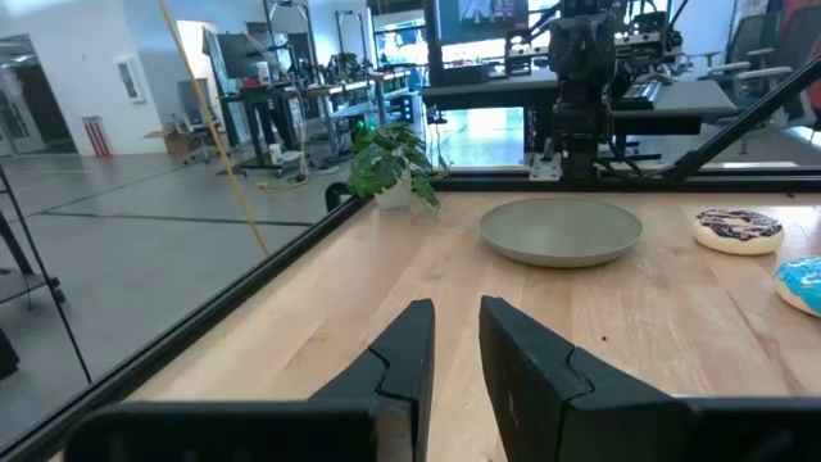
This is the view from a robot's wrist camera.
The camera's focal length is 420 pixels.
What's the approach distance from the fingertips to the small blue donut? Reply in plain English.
The approach-axis offset between the TCP and the small blue donut is 235 mm.
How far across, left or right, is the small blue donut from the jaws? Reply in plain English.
The left-right offset of the small blue donut with respect to the end effector is 329 mm right.
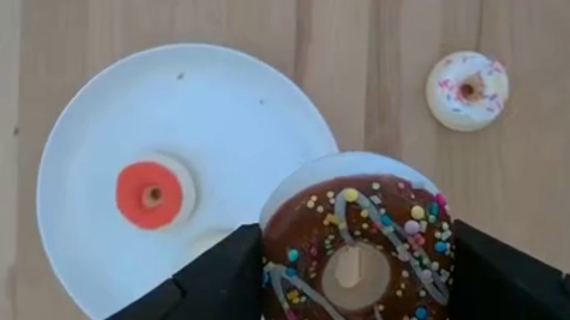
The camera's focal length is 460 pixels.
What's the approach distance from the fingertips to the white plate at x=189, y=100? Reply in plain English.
The approach-axis offset between the TCP and the white plate at x=189, y=100 is 193 mm.
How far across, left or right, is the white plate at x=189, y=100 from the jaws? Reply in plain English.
The left-right offset of the white plate at x=189, y=100 with respect to the end effector is 85 mm left.
